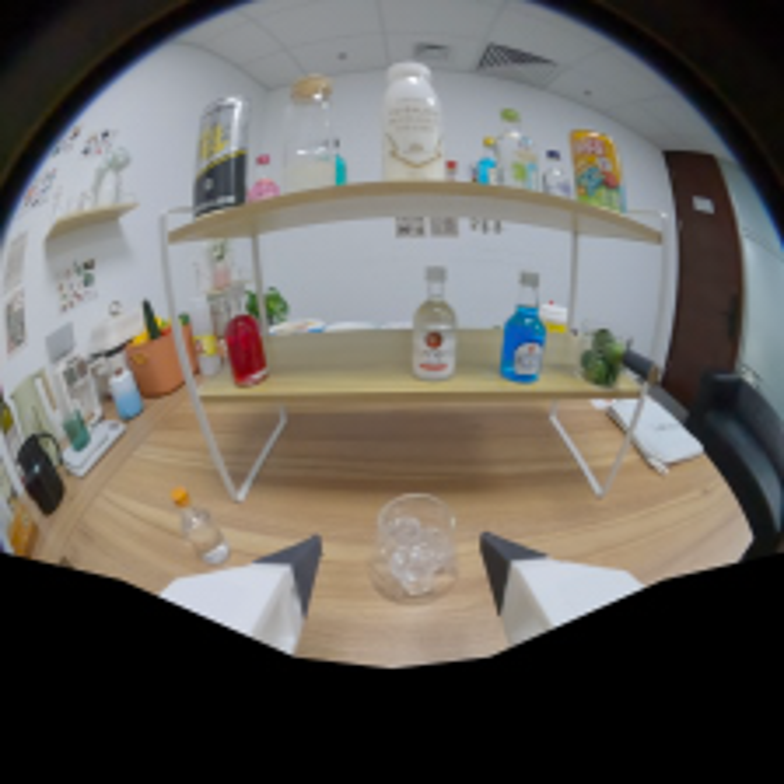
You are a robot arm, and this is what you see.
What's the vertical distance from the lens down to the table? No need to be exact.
28 centimetres.
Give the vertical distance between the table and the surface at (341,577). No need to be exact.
0 centimetres.
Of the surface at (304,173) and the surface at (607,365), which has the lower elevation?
The surface at (607,365).
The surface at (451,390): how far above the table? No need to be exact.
16 centimetres.
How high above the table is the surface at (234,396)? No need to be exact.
16 centimetres.
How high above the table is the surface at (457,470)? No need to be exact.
0 centimetres.
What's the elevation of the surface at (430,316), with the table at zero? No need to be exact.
22 centimetres.
